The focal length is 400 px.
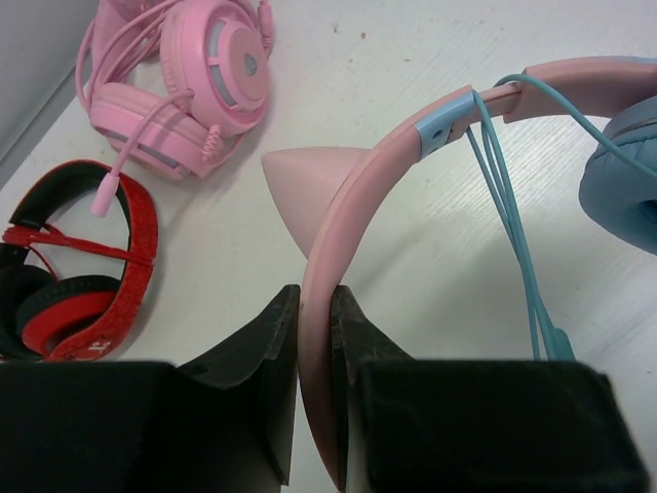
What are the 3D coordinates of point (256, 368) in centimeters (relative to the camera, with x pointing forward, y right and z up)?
(7.4, -1.4, -2.1)

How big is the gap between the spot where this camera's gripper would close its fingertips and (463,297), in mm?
203

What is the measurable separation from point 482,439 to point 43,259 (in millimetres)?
492

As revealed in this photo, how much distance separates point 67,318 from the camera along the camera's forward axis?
0.32m

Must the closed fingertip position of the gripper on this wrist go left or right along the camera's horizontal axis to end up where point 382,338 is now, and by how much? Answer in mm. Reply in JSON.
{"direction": "right", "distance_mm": 18}

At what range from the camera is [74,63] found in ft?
1.50

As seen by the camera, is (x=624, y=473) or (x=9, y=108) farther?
(x=9, y=108)

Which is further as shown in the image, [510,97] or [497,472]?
[510,97]

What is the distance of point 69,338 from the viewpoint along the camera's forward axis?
320mm

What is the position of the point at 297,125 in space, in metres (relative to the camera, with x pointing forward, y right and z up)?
(0.363, -0.031, 0.114)

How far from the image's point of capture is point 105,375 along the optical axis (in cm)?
3.4

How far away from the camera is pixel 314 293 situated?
0.410 feet

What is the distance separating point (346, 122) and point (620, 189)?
9.96 inches

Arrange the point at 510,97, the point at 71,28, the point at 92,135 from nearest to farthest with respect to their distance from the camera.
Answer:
the point at 510,97
the point at 92,135
the point at 71,28

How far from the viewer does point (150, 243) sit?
1.172 ft

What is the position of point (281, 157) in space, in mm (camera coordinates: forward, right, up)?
(160, -20, 37)

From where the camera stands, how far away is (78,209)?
0.42m

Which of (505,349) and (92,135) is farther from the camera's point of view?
(92,135)

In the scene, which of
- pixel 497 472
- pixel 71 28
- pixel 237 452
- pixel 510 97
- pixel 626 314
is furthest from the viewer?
pixel 71 28

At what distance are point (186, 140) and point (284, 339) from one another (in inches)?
9.88

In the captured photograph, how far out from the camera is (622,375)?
0.29 m

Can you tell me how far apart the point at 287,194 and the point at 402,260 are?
7.68 inches

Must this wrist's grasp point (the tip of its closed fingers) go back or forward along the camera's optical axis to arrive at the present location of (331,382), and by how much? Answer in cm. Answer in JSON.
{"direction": "back", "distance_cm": 2.7}

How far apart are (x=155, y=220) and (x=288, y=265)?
13.3 cm

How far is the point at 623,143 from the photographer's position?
0.429ft

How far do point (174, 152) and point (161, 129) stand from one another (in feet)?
0.06

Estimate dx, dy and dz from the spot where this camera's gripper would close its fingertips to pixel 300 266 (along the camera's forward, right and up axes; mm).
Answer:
(204, -21, 3)
